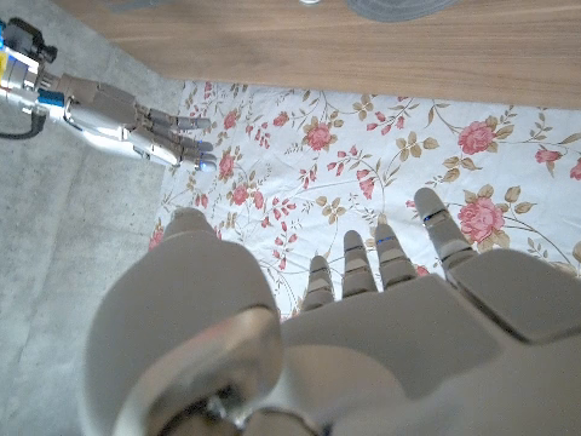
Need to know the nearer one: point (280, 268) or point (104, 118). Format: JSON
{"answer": "point (104, 118)"}

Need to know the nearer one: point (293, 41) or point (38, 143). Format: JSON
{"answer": "point (293, 41)"}

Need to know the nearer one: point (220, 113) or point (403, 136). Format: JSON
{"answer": "point (403, 136)"}

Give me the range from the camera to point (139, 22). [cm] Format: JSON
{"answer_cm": 60.3}

